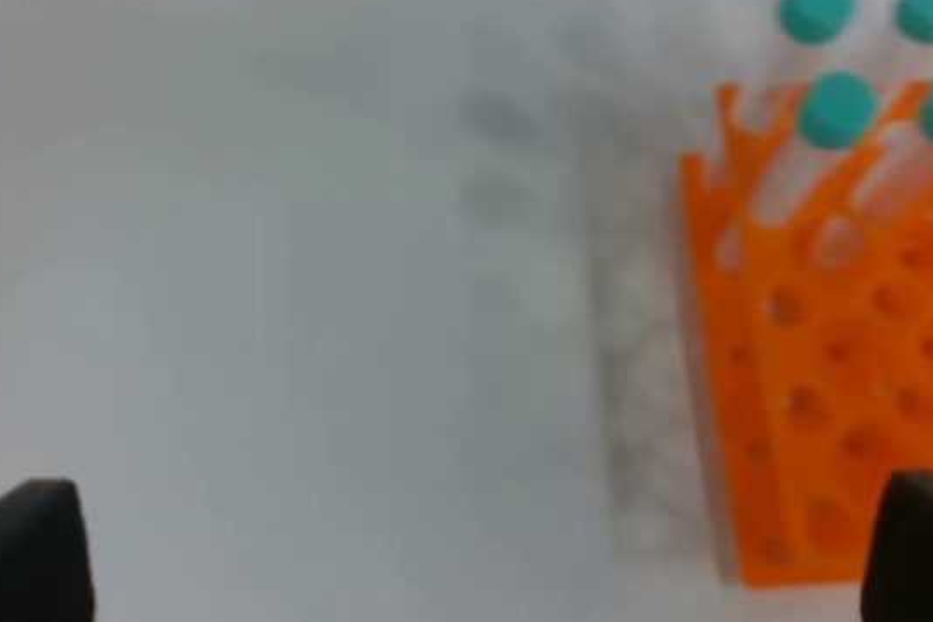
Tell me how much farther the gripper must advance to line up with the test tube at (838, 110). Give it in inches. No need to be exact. 7 in
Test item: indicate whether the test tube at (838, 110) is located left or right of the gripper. right
